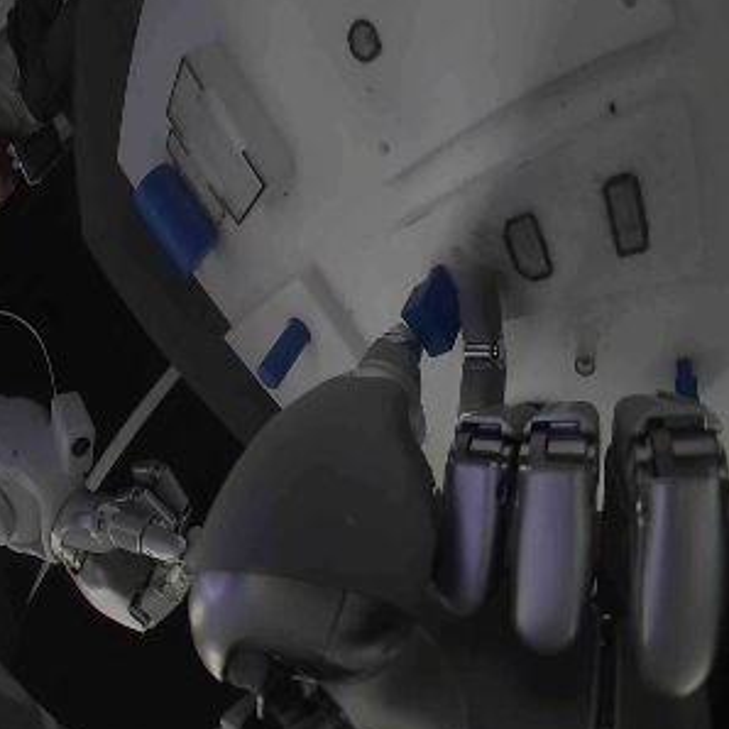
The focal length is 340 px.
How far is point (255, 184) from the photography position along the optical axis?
0.147 metres

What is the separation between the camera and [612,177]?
7.6 centimetres

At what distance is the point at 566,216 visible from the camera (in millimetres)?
93

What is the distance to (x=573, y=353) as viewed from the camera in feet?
0.439

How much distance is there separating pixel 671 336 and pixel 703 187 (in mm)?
55

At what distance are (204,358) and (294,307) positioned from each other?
29.8 centimetres

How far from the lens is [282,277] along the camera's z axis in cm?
21.6

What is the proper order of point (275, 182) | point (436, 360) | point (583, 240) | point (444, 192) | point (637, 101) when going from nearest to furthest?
point (637, 101), point (583, 240), point (444, 192), point (275, 182), point (436, 360)

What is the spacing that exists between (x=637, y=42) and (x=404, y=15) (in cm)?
7.1

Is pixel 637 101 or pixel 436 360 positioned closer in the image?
pixel 637 101

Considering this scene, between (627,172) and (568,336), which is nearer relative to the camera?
(627,172)

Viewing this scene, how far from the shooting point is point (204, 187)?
185mm

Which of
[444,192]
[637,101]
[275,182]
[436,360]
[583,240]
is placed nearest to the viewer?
[637,101]

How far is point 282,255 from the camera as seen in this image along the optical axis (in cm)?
20.2

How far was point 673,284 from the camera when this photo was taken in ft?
0.285

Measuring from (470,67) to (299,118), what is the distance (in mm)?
83

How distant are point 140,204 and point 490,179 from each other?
8.58 inches

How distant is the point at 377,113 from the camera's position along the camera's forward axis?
0.357 feet

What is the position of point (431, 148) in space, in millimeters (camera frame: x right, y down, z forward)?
(22, -62, 106)

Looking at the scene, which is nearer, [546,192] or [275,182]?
[546,192]

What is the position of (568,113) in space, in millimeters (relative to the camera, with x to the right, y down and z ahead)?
(61, -65, 80)

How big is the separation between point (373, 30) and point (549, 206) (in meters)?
0.077

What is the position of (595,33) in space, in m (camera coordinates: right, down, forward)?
(0.057, -0.073, 0.057)
